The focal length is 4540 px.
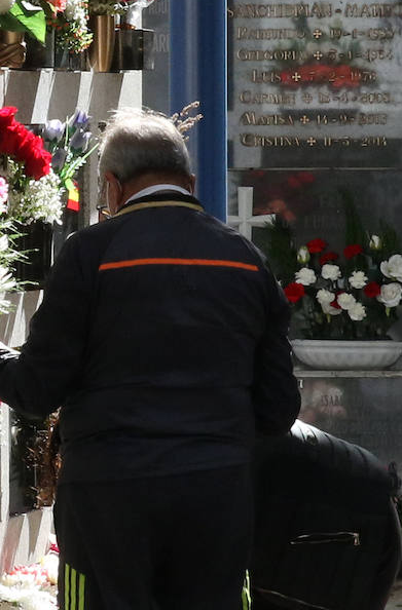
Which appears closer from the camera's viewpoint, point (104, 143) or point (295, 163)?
point (104, 143)

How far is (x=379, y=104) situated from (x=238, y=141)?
70cm

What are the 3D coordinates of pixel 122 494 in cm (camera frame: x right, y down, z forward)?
(-16, 38, 919)

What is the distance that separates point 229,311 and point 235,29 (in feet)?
39.1

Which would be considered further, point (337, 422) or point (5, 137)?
point (337, 422)

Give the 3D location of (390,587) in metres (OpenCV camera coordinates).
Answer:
(0.42, 0.63, 10.08)

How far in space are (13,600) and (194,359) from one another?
239cm

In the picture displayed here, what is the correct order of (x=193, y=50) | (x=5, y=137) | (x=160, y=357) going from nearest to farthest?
(x=160, y=357), (x=5, y=137), (x=193, y=50)

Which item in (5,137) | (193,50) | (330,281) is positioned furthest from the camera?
(330,281)

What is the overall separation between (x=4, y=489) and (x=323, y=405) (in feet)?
30.5

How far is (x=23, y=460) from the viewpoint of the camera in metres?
11.9

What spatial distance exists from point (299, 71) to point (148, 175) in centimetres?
1161

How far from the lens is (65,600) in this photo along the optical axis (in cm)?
945

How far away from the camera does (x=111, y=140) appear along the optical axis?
9.73 meters

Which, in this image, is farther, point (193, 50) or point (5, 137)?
point (193, 50)

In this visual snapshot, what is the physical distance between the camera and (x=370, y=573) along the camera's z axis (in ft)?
32.4

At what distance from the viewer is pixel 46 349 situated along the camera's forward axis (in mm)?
9303

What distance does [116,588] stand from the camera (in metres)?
9.26

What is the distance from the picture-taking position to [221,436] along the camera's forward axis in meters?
9.32

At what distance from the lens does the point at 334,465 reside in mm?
9896

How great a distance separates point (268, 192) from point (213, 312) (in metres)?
11.8

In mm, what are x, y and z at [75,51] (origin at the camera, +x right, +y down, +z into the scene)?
(-337, -681, 12205)

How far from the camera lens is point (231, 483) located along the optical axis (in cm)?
932
